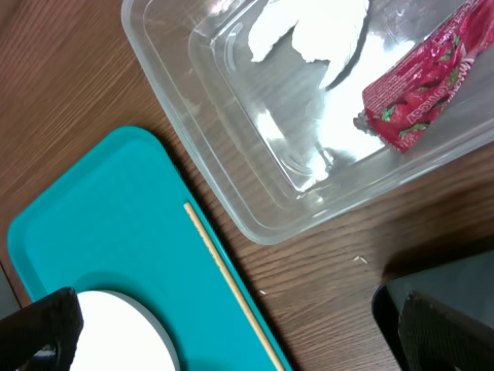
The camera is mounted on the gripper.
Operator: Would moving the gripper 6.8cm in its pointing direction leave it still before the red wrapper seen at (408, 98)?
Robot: yes
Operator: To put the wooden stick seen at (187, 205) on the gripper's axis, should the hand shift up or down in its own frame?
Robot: It's down in the gripper's frame.
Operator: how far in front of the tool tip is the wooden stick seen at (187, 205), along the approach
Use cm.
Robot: Something like 22.2cm.
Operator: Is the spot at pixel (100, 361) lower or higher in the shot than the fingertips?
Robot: In the shot, the spot at pixel (100, 361) appears lower than the fingertips.
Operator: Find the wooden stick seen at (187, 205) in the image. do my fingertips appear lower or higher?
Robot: In the image, the fingertips appear lower than the wooden stick seen at (187, 205).
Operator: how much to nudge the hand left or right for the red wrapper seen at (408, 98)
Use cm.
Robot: 10.9cm to the right, approximately.
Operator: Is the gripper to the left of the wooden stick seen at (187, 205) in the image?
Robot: no
